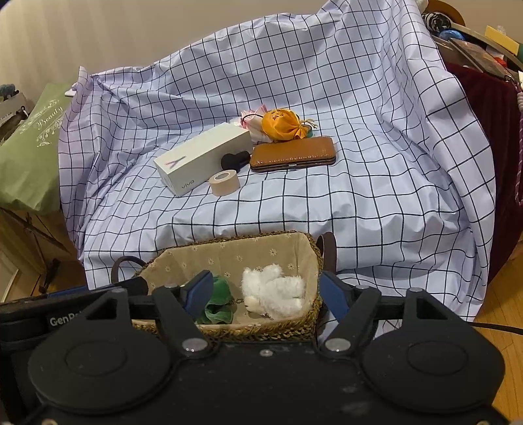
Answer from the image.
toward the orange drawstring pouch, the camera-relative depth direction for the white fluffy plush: farther
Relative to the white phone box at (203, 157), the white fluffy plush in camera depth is closer.
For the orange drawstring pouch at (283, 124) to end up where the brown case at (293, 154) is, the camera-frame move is 1.5 cm right, 6.4 cm down and 2.2 cm back.
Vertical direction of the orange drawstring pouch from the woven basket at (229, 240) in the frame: up
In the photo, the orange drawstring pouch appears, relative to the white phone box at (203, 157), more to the right.
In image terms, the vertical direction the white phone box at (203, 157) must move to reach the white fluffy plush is down.
